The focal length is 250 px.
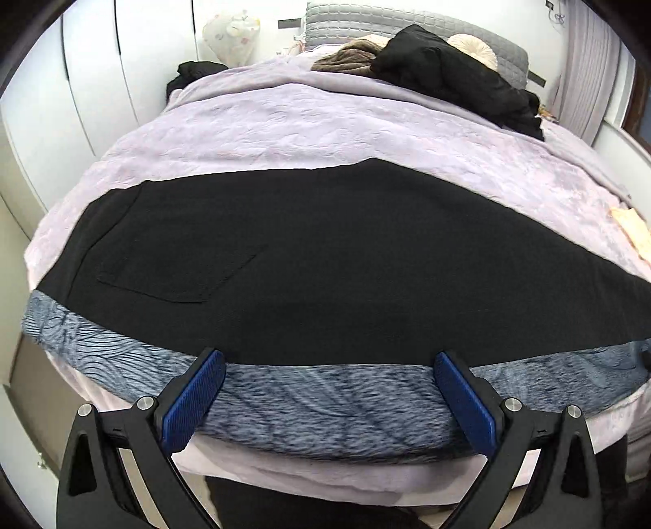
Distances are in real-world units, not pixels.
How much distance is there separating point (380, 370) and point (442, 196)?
5.87 inches

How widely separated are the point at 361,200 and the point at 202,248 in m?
0.113

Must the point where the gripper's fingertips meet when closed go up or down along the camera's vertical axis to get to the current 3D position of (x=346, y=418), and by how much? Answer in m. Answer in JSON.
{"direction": "down", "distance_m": 0.026}

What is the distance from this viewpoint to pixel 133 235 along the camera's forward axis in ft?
0.496

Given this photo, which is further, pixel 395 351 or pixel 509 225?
pixel 509 225

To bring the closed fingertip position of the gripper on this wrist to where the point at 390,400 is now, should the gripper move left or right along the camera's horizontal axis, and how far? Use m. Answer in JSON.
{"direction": "right", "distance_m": 0.028}

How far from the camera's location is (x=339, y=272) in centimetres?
13.9

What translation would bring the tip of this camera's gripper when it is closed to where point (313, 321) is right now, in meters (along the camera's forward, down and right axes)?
(-0.009, -0.012, -0.006)

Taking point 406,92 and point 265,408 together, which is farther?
point 406,92

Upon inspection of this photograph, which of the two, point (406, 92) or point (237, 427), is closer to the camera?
point (237, 427)

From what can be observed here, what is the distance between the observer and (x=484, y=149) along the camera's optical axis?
301 mm

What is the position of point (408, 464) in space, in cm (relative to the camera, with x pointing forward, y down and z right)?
(8.7, 8.7, 3.7)

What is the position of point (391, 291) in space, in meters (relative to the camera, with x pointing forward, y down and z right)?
(0.133, 0.009, 0.035)

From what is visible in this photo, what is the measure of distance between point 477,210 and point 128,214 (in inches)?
11.90

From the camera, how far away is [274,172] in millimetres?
194

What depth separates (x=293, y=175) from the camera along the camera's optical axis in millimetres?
191

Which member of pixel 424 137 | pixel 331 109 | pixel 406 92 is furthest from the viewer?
pixel 406 92

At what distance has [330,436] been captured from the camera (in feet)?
0.297

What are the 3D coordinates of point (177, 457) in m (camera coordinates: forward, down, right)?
(0.087, 0.095, -0.078)

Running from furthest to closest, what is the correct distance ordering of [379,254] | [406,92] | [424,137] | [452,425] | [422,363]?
[406,92]
[424,137]
[379,254]
[422,363]
[452,425]

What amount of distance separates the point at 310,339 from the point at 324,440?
48 mm

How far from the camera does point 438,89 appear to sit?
14.96 inches

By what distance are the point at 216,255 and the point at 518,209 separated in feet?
0.922

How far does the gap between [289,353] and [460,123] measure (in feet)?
1.487

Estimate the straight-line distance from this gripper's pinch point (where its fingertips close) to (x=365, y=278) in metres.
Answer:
0.040

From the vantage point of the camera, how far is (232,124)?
11.85 inches

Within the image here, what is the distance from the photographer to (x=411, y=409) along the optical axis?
9.6cm
